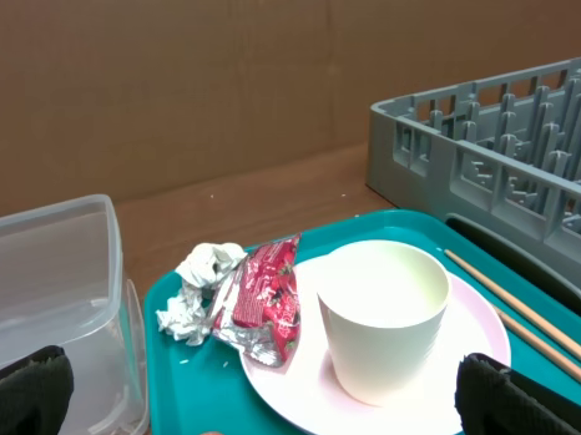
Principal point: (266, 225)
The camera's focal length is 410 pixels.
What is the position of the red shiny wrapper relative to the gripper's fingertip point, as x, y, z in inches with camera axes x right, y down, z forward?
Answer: (-0.2, 1.0, 8.1)
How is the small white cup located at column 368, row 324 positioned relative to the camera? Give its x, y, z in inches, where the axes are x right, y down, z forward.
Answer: (2.0, 2.0, 8.0)
